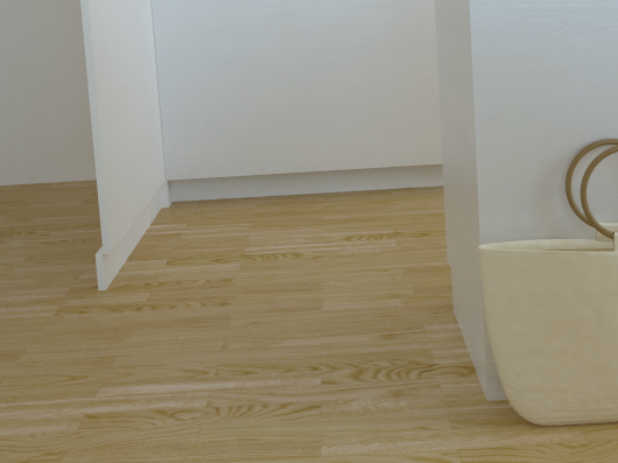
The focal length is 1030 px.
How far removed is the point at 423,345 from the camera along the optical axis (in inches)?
89.9

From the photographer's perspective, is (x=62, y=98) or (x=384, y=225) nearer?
(x=384, y=225)

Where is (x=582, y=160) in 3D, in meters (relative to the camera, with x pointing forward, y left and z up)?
(1.87, -0.50, 0.13)

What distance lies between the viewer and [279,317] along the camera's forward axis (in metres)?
2.52

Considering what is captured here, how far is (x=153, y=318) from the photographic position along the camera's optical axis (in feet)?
8.45

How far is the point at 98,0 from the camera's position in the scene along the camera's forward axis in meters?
2.76

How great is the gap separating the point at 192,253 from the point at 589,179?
153 cm

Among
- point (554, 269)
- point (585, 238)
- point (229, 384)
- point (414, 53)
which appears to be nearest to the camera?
point (554, 269)

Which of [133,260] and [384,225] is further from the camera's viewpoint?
[384,225]

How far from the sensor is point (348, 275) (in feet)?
9.23

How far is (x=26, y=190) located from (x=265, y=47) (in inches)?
50.0

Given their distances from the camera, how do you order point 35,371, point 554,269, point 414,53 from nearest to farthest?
1. point 554,269
2. point 35,371
3. point 414,53

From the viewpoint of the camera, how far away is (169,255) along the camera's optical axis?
123 inches

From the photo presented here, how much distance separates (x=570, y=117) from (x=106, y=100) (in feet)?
4.65

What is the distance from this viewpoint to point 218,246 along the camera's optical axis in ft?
10.5

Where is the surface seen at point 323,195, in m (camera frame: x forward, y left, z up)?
(3.79, -0.05, 0.13)

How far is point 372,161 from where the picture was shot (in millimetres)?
3707

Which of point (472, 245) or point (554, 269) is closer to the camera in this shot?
point (554, 269)

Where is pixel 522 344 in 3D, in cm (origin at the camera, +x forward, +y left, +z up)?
(183, -37, -19)

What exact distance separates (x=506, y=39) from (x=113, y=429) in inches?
40.1

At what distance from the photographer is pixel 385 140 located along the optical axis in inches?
145

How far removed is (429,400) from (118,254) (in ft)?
4.21

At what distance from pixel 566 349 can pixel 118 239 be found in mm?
1475
